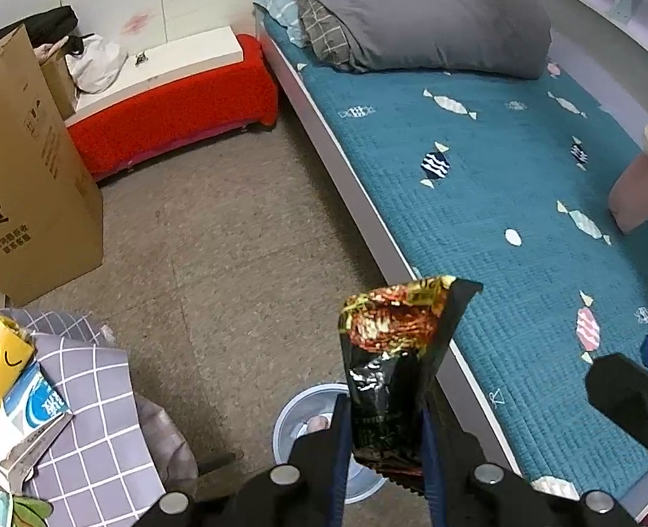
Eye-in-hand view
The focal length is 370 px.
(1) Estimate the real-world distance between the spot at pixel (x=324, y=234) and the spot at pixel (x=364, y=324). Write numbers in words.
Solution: One hundred eleven centimetres.
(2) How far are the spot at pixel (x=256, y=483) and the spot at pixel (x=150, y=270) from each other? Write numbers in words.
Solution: One hundred twenty centimetres.
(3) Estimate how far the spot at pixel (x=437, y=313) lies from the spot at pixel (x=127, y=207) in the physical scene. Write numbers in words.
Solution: One hundred forty-three centimetres.
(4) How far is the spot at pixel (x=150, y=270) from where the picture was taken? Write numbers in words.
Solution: One hundred thirteen centimetres.
